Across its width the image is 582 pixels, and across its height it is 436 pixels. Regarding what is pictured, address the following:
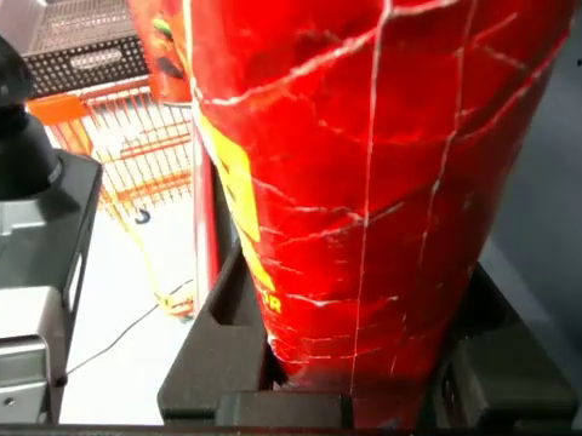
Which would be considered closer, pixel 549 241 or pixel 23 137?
pixel 549 241

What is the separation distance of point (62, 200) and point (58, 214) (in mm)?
19

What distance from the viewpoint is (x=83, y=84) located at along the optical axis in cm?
67.2

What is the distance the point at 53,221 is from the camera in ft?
1.45

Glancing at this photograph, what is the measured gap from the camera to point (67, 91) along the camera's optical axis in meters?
0.67

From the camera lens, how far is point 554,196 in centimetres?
24.3

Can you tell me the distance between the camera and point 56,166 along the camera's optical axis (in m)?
0.48

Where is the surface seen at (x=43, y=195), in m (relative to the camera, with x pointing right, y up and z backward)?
(-0.270, 0.025, -0.453)

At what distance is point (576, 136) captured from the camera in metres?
0.28

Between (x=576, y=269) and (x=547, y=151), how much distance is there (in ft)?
0.35

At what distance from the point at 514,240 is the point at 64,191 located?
45.8 cm

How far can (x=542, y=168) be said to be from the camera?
0.26 metres

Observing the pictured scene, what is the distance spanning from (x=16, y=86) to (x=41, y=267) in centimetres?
17.7

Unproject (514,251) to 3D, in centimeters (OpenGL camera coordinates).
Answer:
(12.9, -1.9, -22.0)

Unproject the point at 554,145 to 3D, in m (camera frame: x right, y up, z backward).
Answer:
(0.194, 0.053, -0.278)

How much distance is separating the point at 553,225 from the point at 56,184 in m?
0.49

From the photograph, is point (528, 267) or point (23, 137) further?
point (23, 137)

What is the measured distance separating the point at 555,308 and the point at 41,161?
0.49 m

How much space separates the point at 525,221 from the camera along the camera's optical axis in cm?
23.3

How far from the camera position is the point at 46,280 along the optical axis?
38.2 centimetres
